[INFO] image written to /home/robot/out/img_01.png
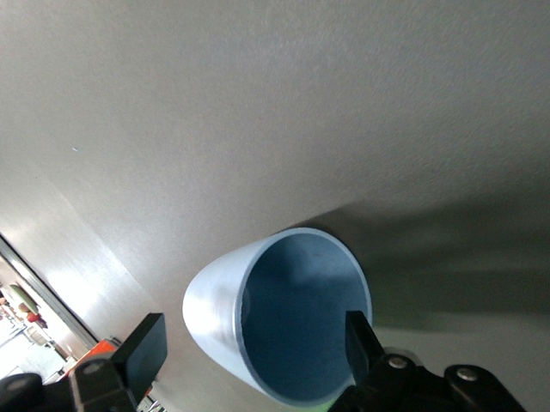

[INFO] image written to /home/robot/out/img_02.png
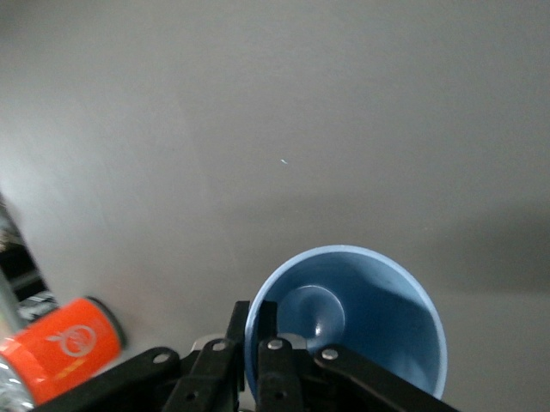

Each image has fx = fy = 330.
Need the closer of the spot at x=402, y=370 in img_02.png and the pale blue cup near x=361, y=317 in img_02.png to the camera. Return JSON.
{"value": "spot at x=402, y=370 in img_02.png"}

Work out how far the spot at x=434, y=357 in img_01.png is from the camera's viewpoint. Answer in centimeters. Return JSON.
{"value_cm": 17.8}

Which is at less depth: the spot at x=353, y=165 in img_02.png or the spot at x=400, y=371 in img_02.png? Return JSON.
{"value": "spot at x=400, y=371 in img_02.png"}

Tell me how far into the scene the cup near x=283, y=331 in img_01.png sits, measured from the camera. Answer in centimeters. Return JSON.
{"value_cm": 20.0}

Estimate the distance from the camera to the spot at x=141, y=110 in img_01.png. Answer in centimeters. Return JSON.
{"value_cm": 21.3}

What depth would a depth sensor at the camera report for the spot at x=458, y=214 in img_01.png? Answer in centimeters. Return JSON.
{"value_cm": 12.6}

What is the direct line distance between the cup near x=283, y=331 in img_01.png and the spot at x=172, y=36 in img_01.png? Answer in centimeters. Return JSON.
{"value_cm": 17.2}

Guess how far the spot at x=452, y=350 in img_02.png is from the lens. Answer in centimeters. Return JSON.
{"value_cm": 37.5}

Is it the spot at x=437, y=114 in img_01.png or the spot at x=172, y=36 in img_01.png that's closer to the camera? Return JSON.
{"value": "spot at x=437, y=114 in img_01.png"}

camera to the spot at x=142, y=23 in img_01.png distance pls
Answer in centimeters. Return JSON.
{"value_cm": 16.9}

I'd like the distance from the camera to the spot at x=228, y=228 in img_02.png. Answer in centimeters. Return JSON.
{"value_cm": 49.4}

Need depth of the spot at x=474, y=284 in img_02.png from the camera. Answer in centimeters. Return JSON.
{"value_cm": 33.6}

